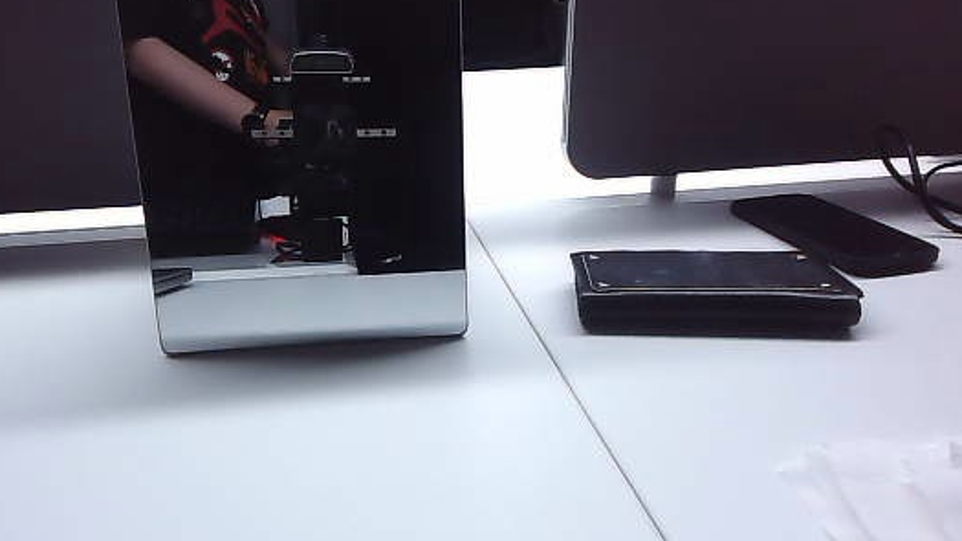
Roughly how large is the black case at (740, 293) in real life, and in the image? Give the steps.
Actual span ≈ 17.6 cm
Opposite edges: (576, 293), (860, 293)
Apparent span = 860 − 576 = 284 px
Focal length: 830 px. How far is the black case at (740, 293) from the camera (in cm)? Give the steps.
Depth = focal length × actual span ÷ apparent span = 830 × 17.6 ÷ 284 = 51.4 cm
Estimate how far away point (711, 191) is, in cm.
82.1
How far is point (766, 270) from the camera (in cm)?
56.8
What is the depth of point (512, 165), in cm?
91.9
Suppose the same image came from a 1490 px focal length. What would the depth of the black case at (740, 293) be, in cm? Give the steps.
Depth = focal length × actual span ÷ apparent span = 1490 × 17.6 ÷ 284 = 92.3 cm
